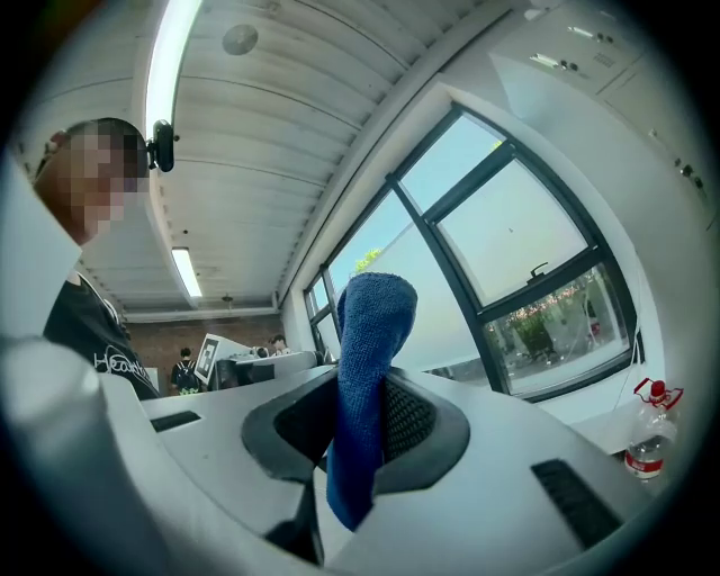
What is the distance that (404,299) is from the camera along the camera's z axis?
0.103m

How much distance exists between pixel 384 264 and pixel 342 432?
173.0 cm

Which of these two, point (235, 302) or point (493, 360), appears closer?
point (493, 360)

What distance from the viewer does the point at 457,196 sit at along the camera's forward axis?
106.1cm

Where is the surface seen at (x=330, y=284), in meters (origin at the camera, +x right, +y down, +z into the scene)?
(-0.484, 0.008, 2.644)

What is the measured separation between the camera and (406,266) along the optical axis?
1541 millimetres

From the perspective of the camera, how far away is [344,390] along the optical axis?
0.291 ft

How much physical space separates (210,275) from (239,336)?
5.192 feet

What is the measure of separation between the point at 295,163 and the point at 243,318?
11.481 ft

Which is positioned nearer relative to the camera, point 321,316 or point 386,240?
point 386,240

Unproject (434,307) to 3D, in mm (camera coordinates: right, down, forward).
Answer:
(604, 198, 1314)

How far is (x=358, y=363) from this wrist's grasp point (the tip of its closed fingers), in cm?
1.9

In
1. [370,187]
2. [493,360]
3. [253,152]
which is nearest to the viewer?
[493,360]

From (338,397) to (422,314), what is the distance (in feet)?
4.737

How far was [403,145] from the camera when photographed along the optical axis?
129.1 cm

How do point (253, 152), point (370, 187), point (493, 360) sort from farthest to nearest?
point (370, 187), point (253, 152), point (493, 360)

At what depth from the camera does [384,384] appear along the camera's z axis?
88mm

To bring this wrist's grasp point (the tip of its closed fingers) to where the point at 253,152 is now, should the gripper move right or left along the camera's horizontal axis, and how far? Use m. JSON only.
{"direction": "left", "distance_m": 0.970}

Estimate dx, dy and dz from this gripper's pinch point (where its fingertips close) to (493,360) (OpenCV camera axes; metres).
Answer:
(0.850, 0.438, 0.758)

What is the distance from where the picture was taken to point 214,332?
9.719 ft

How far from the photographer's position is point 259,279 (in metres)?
3.016

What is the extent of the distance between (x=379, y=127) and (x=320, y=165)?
71.4cm

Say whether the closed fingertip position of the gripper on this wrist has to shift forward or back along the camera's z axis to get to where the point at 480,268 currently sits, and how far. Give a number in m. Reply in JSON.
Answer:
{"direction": "forward", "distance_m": 0.929}

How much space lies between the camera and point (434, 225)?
125.6cm

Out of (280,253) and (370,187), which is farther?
(280,253)

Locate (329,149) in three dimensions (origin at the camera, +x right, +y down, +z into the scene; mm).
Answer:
(-314, -1330, 1406)

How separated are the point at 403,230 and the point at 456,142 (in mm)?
921
